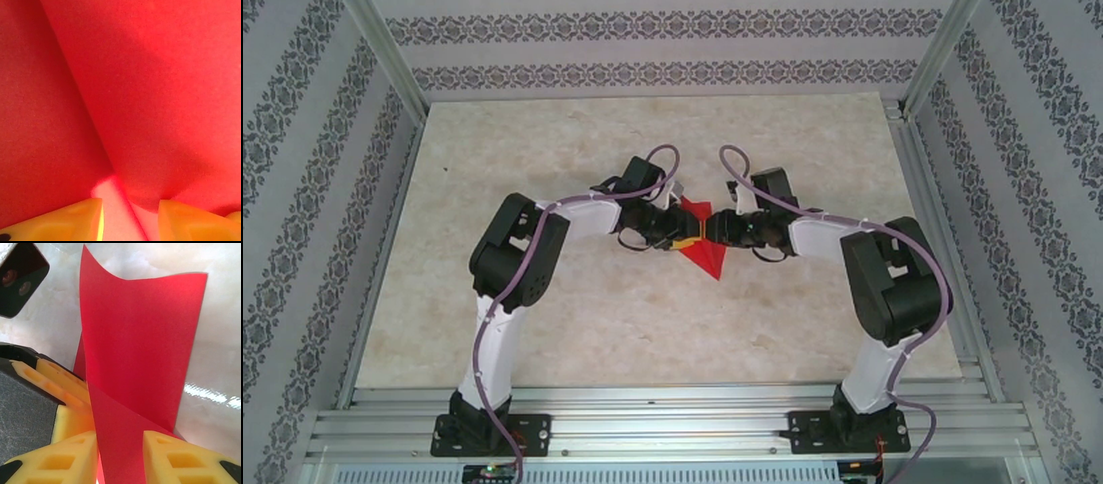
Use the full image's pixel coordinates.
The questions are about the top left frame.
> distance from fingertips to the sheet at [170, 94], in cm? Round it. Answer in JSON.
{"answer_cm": 5}
